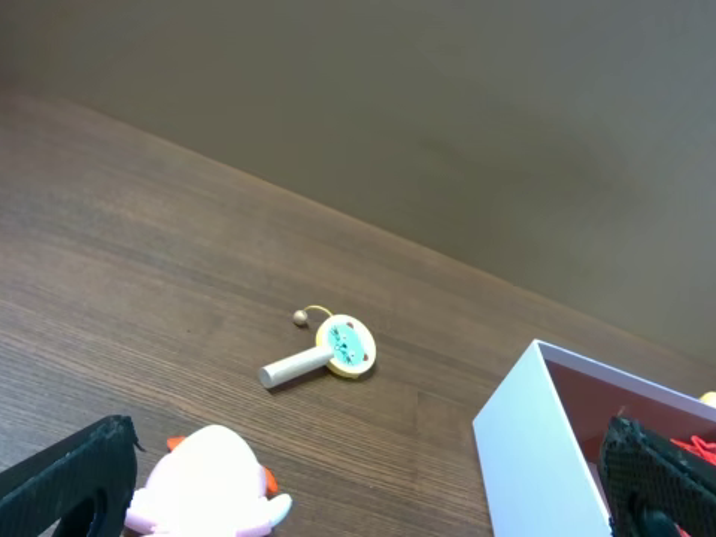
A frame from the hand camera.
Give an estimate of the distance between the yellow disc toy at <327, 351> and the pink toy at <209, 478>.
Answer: 6.0 inches
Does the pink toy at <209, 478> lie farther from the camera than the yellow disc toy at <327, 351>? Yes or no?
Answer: no
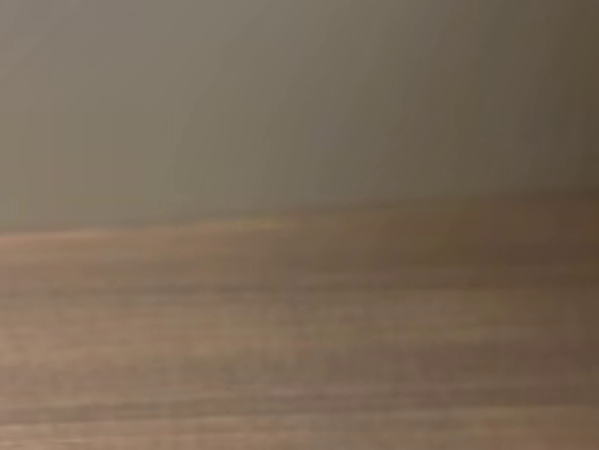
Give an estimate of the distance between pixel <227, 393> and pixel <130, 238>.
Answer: 7.9 inches
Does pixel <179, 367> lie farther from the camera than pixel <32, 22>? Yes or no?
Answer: no
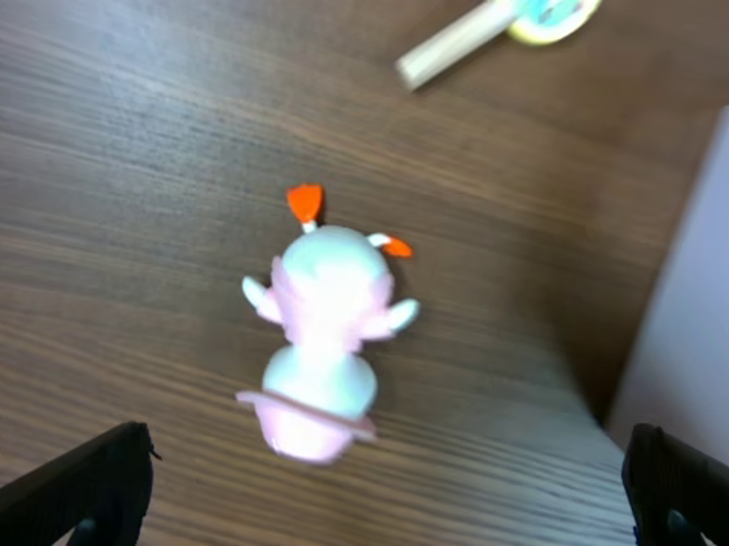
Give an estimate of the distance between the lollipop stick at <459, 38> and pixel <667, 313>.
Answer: 6.9 inches
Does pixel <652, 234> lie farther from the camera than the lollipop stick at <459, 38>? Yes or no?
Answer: yes
